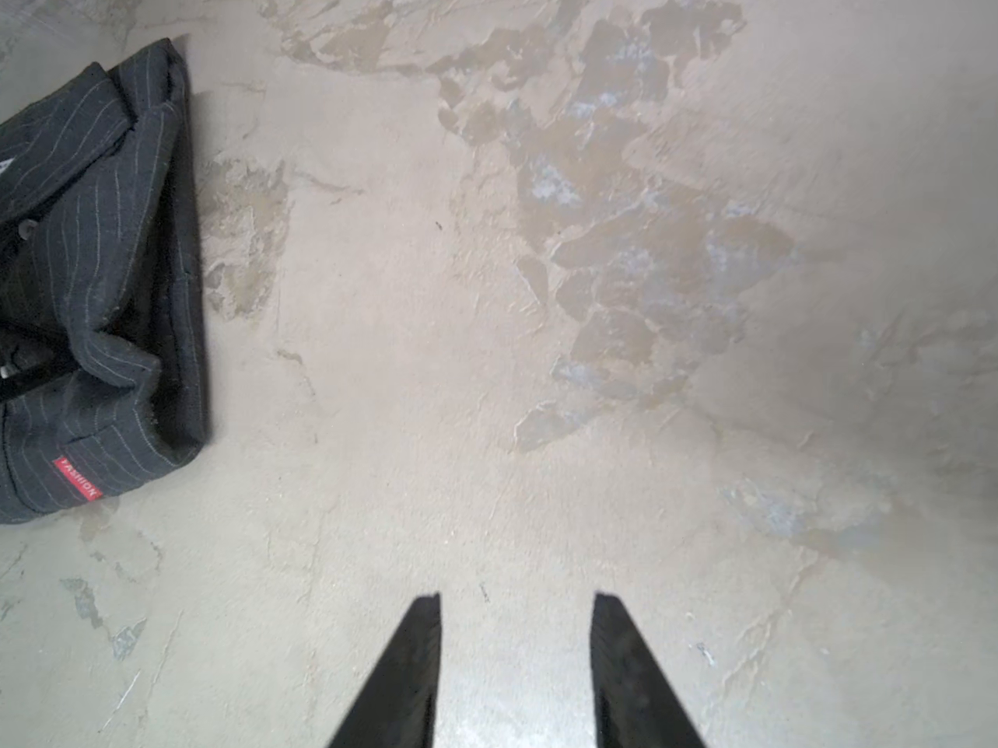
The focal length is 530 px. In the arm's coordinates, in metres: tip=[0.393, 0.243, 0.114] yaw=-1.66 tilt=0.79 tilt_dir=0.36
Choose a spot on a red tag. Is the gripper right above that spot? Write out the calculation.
Red tag: pixel (75, 480)
Where the gripper would land: (621, 552)
Offset right in the image: about -0.274 m
Offset up in the image: about 0.021 m
Image right, in the arm's axes = (cos(yaw), sin(yaw)) = (cos(-1.66), sin(-1.66)) = (-0.089, -0.996)
Image up, in the arm's axes = (-sin(yaw), cos(yaw)) = (0.996, -0.089)
Move = offset right * image right + offset up * image up = -0.274 * (-0.089, -0.996) + 0.021 * (0.996, -0.089) = (0.045, 0.271) m
Goal = tip + move = (0.393, 0.243) + (0.045, 0.271) = (0.438, 0.514) m
Distance to move = sqrt(0.045^2 + 0.271^2) = 0.275 m
Lined up (within 0.02 m)? 0.275 >= 0.02, so no
